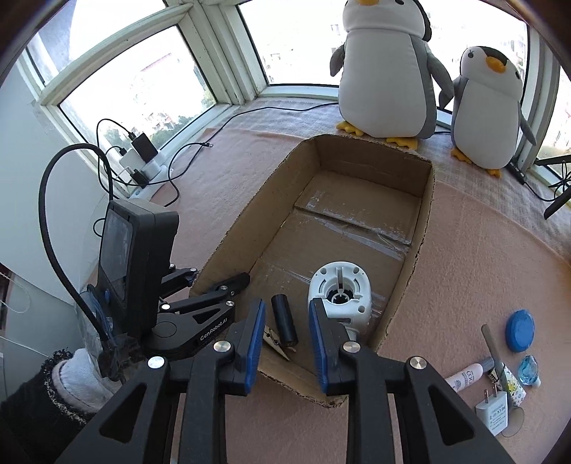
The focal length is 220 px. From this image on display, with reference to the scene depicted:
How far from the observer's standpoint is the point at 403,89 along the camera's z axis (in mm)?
229

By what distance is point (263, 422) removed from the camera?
0.176 metres

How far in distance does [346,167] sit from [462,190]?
0.602 feet

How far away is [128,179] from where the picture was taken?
39.4 cm

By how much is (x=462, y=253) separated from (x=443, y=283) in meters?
0.051

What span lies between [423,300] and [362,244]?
93 mm

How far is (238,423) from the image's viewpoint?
0.179m

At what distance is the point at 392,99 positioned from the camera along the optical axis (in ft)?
0.824

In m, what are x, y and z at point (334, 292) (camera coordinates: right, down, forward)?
(0.041, 0.037, 0.183)

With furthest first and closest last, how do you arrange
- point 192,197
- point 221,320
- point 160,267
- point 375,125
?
point 192,197
point 375,125
point 221,320
point 160,267

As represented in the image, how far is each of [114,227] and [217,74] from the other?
0.575m

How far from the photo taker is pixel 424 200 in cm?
21.7

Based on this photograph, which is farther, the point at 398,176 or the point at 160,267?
the point at 398,176

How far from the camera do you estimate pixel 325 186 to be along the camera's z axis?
0.293m

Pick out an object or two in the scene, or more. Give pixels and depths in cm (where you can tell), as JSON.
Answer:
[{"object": "white tube", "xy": [464, 378]}, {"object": "blue lid", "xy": [520, 330]}, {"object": "blue glass knob", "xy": [529, 367]}, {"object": "grey stick", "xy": [494, 352]}, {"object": "black cylinder", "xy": [284, 323], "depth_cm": 20.5}, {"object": "cardboard box", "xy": [425, 214], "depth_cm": 18.3}]

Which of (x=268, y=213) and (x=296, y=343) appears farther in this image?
(x=268, y=213)

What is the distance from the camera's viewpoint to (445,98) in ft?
0.712

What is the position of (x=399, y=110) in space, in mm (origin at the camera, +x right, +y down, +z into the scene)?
(175, -215, 259)
